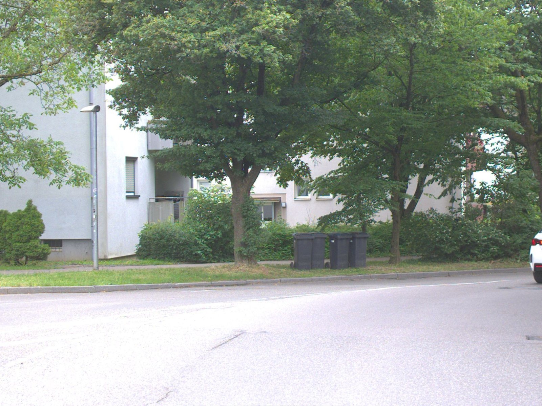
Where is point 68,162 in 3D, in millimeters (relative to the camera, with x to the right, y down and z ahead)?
(-5480, -1088, 31482)

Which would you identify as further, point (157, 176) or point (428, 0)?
point (157, 176)

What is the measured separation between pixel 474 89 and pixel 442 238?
5.25 m

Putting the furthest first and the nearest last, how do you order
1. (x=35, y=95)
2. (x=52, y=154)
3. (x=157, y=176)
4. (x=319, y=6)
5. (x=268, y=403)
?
(x=157, y=176) > (x=35, y=95) > (x=52, y=154) > (x=319, y=6) > (x=268, y=403)

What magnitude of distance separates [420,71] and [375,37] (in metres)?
1.59

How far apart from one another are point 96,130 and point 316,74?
1227cm

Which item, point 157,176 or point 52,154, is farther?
point 157,176

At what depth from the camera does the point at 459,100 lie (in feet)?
96.9

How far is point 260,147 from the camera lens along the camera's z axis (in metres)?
26.1

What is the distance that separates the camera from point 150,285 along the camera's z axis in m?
23.3

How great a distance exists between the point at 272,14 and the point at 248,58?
3.77m

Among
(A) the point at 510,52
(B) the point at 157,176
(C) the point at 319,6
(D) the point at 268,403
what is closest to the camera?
(D) the point at 268,403

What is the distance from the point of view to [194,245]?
36.8 metres

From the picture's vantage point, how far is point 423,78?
30581 millimetres

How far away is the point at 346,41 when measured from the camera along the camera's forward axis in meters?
29.6

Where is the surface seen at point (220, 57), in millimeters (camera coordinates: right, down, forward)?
(-995, -2823, 22663)

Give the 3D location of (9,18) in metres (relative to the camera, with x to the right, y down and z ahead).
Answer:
(-7.82, -5.50, 34.80)

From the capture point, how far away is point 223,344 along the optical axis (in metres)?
11.9

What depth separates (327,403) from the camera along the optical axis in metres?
8.56

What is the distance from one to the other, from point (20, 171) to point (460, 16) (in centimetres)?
1671

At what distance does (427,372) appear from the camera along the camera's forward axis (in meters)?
10.2

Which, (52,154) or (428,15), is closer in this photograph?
(428,15)

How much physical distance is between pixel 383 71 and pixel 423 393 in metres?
21.8
